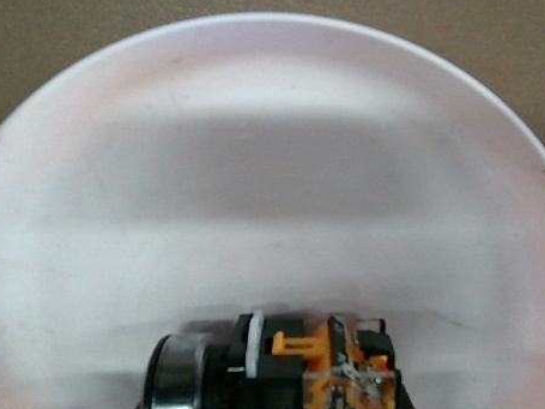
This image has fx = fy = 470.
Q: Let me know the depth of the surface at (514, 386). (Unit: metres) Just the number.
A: 0.135
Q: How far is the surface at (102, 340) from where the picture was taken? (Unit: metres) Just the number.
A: 0.144
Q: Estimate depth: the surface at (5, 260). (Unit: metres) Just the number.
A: 0.135
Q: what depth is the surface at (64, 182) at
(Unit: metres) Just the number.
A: 0.132
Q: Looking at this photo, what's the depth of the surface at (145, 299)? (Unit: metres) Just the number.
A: 0.141
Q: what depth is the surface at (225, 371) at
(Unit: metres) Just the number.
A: 0.120
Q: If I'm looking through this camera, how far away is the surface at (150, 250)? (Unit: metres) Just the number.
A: 0.138
